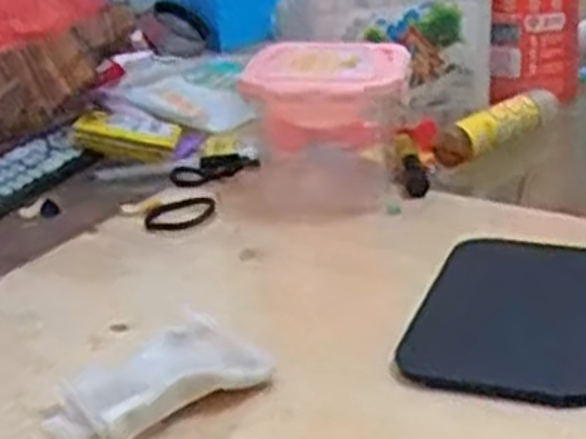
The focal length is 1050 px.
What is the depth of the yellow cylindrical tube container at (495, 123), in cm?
83.7
